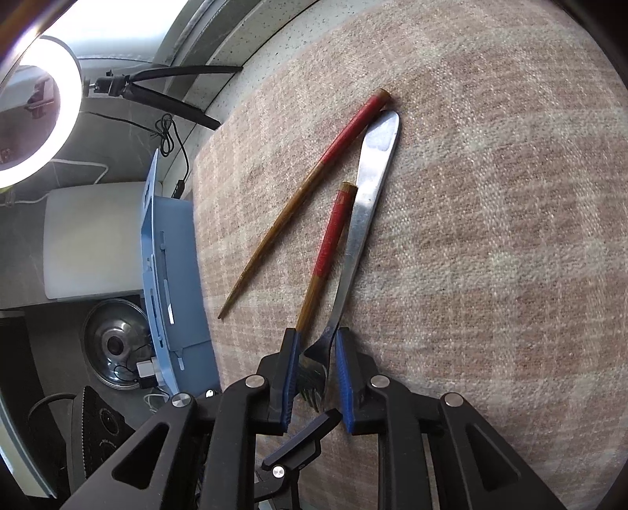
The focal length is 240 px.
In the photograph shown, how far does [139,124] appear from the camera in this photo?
293 millimetres

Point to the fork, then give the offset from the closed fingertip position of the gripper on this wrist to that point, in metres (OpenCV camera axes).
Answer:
(369, 188), offset (0.022, -0.073, -0.031)

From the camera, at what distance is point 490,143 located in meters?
0.060

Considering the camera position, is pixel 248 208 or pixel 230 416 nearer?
pixel 230 416

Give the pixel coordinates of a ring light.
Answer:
[39, 110]

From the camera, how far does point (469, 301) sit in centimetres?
7.6

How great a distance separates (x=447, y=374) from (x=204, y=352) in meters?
0.255

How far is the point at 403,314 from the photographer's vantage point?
96 mm

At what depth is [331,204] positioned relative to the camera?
0.116 m

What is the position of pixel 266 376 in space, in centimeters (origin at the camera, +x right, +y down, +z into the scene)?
(-1.8, 3.9, 8.4)

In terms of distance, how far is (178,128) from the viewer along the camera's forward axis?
1.120ft

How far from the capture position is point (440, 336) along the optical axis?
0.085 m

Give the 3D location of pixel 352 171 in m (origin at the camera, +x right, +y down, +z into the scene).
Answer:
(0.017, -0.047, 0.105)

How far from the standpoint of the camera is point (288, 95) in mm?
128

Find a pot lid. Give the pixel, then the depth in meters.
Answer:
(114, 345), 0.535 meters

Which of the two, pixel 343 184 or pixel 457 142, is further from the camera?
pixel 343 184

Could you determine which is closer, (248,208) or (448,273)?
(448,273)

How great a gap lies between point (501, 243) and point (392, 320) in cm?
5.6

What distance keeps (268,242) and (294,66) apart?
0.123 metres

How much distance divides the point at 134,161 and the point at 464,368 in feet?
2.096
